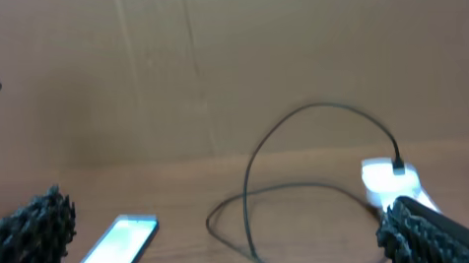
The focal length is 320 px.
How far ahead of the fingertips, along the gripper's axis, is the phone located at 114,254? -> ~23.4 centimetres
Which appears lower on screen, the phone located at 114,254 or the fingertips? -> The phone located at 114,254
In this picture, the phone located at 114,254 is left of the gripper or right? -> Left
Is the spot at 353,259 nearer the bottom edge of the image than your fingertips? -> Yes
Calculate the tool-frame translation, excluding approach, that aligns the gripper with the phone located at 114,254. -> 16.8 centimetres to the left, then 31.2 centimetres down
